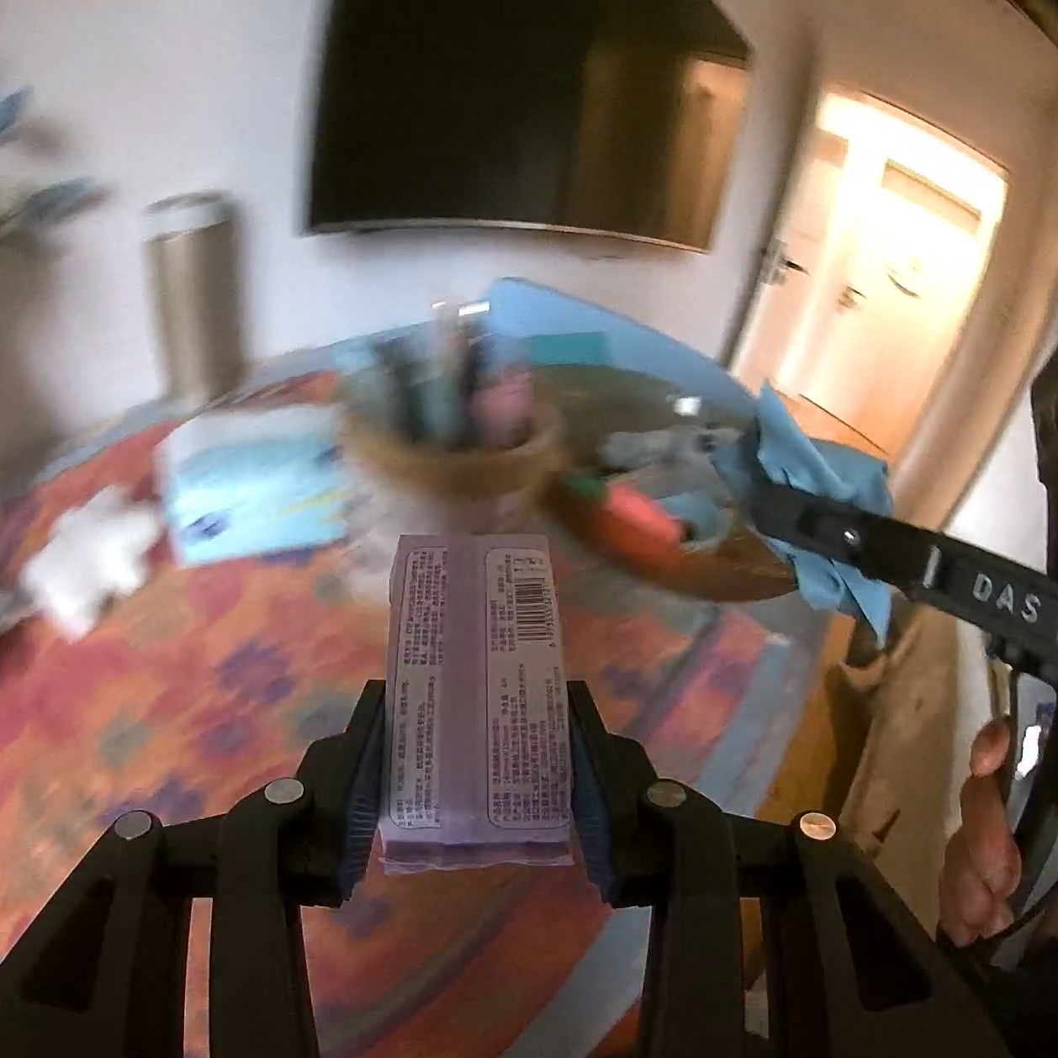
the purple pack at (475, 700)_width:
3.8cm.
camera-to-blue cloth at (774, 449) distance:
15.6cm.
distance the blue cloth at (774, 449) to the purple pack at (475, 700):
13.6cm.
